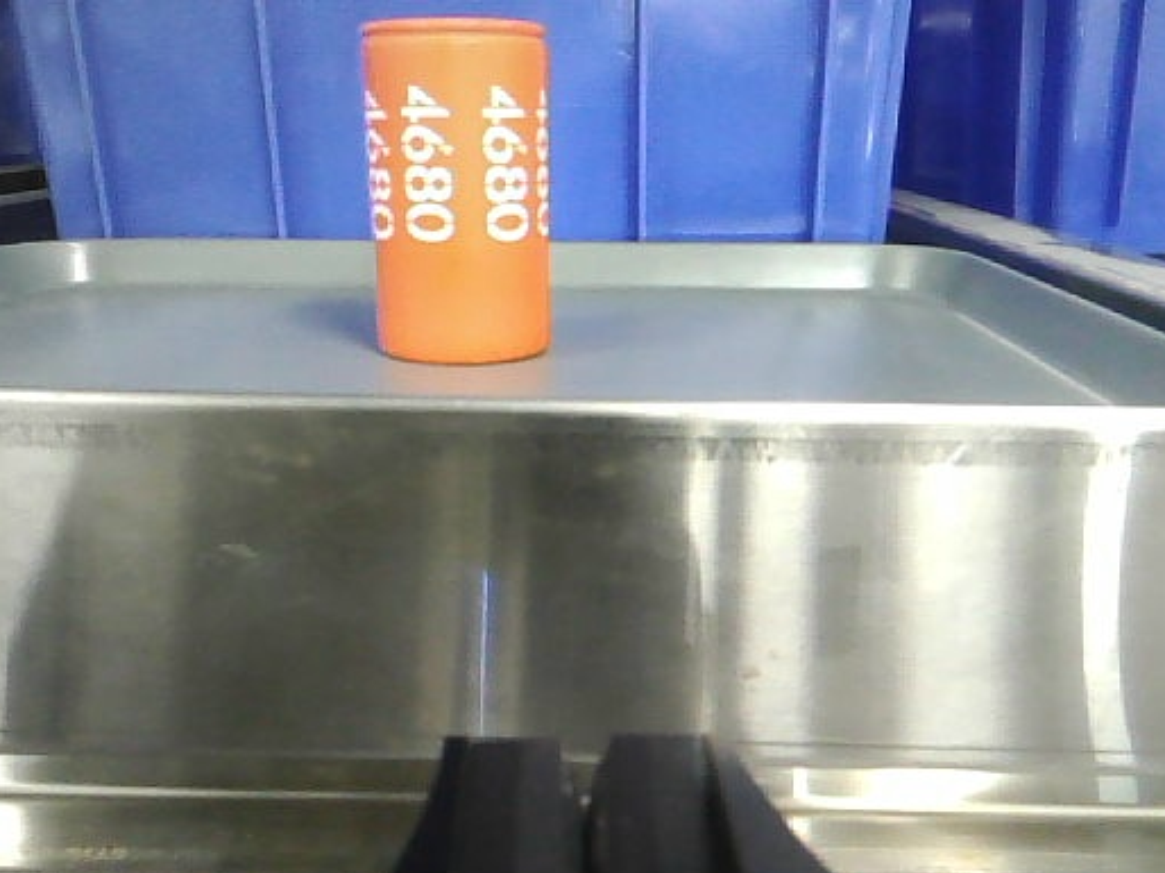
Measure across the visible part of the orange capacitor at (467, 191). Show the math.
Real size ≈ 4.4 cm
Edge pixels: (370, 191), (547, 191)
Apparent size = 547 - 370 = 177 px
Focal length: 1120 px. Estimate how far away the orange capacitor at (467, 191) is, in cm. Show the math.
Distance from the camera = focal length · real size / apparent size = 1120 · 4.4 / 177 = 27.8 cm
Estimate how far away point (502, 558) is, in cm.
20.1
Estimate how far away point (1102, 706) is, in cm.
19.8
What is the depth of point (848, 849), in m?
0.231
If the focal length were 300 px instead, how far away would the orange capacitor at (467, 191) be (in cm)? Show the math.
Distance from the camera = focal length · real size / apparent size = 300 · 4.4 / 177 = 7.5 cm
